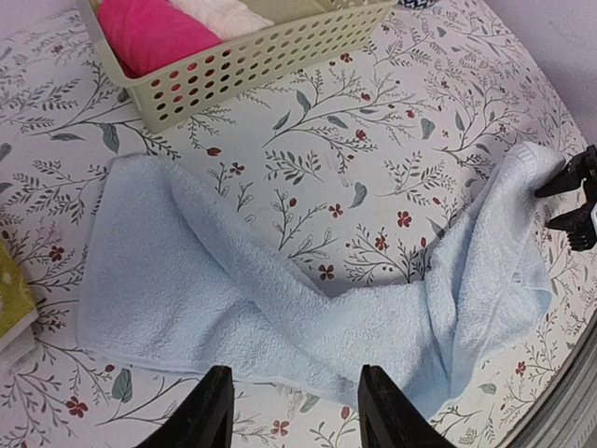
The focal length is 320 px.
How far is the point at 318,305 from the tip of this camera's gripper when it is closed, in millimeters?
95

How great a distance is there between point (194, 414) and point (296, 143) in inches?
9.95

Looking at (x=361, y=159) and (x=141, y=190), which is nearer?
(x=141, y=190)

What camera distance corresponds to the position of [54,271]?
0.679 feet

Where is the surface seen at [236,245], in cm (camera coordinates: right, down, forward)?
(-3.8, 1.7, 20.0)

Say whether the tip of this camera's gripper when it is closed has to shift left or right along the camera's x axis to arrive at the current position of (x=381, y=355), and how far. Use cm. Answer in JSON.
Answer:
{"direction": "right", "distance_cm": 6.4}

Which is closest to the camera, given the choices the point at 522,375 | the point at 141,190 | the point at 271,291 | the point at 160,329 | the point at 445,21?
the point at 271,291

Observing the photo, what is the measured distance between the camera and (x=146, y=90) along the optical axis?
19.8 cm

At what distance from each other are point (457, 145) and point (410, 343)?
234 millimetres

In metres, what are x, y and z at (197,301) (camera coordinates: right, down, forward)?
(-0.075, 0.062, 0.228)

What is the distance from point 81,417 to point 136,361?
2.91 inches

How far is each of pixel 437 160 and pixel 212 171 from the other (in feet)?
0.766

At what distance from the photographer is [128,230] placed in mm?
230

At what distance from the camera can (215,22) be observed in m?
0.251

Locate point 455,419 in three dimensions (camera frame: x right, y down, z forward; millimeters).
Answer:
(155, 193, 239)

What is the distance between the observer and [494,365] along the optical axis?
0.264 meters

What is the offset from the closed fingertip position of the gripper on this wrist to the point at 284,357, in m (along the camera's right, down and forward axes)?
(-0.008, 0.048, 0.122)

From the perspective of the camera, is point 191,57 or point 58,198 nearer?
point 191,57

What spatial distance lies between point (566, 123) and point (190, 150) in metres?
0.654

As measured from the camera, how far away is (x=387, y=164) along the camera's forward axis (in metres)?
0.302

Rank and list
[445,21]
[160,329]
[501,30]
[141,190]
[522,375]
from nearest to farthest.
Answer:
[160,329] → [141,190] → [522,375] → [445,21] → [501,30]

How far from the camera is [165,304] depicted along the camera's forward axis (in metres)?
0.222

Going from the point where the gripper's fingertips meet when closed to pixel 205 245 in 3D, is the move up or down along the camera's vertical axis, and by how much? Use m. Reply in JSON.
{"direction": "up", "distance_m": 0.034}

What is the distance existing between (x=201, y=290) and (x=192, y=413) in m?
0.173

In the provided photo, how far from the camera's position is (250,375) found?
0.678ft

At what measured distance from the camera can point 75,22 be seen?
0.915ft
